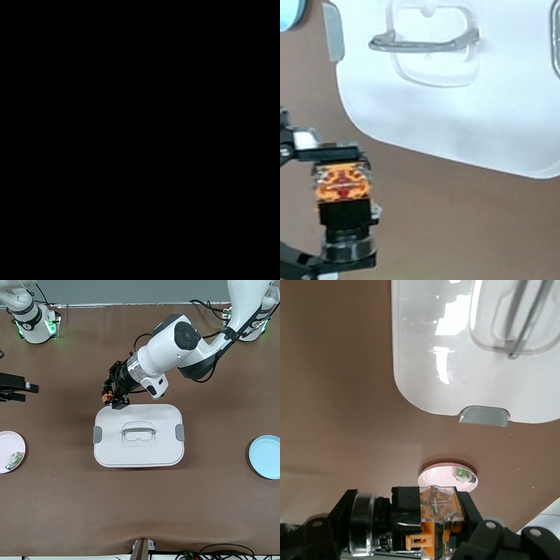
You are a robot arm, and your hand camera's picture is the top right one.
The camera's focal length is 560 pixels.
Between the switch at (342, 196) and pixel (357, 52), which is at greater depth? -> pixel (357, 52)
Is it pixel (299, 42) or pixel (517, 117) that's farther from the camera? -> pixel (299, 42)
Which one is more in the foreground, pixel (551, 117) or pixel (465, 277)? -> pixel (551, 117)
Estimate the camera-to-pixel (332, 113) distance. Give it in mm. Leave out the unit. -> 977
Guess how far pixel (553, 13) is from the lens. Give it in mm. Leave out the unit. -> 401
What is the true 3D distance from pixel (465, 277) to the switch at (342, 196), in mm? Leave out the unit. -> 476
